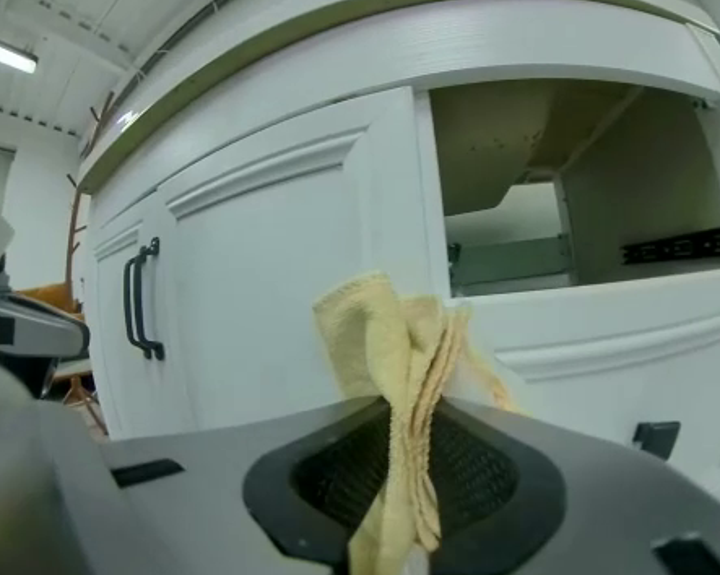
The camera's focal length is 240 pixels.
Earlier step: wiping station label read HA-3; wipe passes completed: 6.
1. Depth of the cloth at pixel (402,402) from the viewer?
roughly 0.096 meters
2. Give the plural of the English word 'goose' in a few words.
The plural is geese
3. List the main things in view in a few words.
Cabinet, cloth, gripper, door handles, ceiling light
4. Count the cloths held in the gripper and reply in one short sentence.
There is one cloth in the gripper.
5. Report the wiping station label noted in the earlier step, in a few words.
Station label HA-3
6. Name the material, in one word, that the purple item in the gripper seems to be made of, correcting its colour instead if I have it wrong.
Yellow
